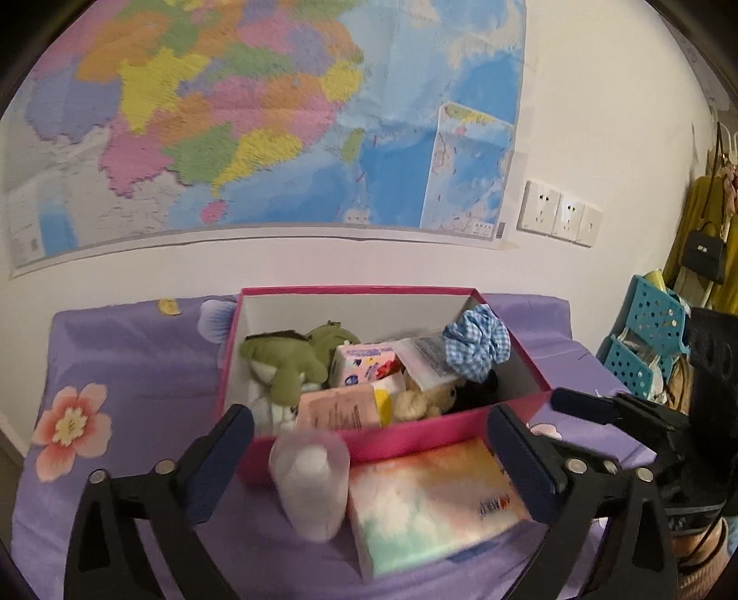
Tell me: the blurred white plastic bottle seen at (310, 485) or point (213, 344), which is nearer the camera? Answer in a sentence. It looks like the blurred white plastic bottle seen at (310, 485) is nearer.
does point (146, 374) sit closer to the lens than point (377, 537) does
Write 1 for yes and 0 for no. 0
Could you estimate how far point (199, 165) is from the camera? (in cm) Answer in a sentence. It's roughly 24.9cm from the lens.
